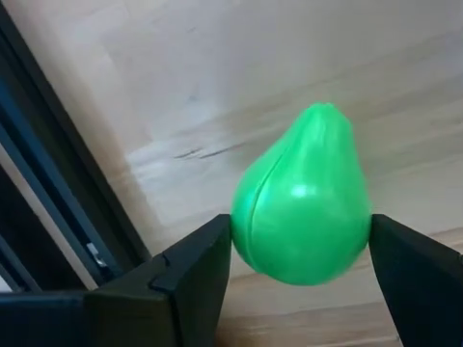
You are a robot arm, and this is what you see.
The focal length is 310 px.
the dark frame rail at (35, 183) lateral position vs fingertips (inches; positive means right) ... -4.6
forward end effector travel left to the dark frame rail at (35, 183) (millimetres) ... 30
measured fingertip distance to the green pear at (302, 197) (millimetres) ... 21
